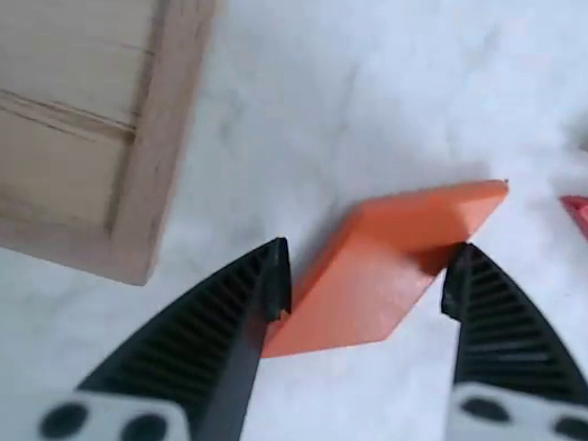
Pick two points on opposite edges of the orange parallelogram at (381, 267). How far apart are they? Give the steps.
True span ≈ 2.6 cm
Edges: (338, 230), (418, 298)
Span in the image = √((418 − 338)² + (298 − 230)²) = 105 px
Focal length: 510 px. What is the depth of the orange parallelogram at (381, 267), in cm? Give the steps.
Distance from the camera = focal length × true span / span in the image = 510 × 2.6 / 105 = 12.6 cm
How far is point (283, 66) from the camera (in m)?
0.12
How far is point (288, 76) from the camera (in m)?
0.12
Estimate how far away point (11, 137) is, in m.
0.12
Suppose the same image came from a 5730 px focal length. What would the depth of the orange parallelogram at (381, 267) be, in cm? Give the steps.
Distance from the camera = focal length × true span / span in the image = 5730 × 2.6 / 105 = 141.9 cm
